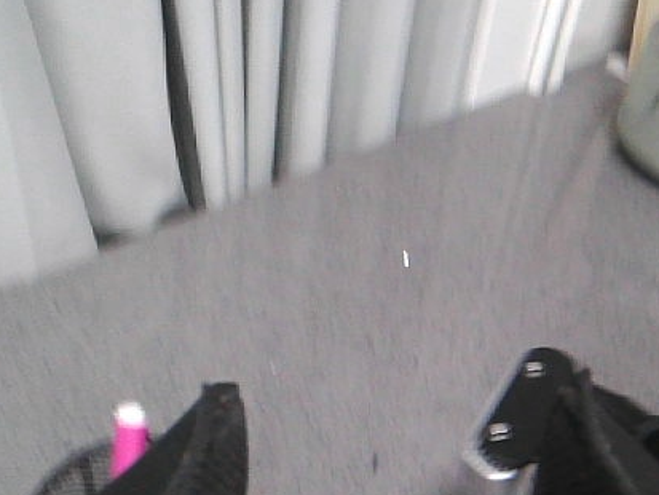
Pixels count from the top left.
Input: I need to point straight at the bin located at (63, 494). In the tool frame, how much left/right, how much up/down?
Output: Left: 5.9 inches, then down: 6.7 inches.
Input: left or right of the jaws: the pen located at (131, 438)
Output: Left.
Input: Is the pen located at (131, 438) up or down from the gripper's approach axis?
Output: Down.
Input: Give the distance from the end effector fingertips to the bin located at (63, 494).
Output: 11.8 inches.
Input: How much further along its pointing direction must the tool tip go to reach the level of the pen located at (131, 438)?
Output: 8.2 inches.
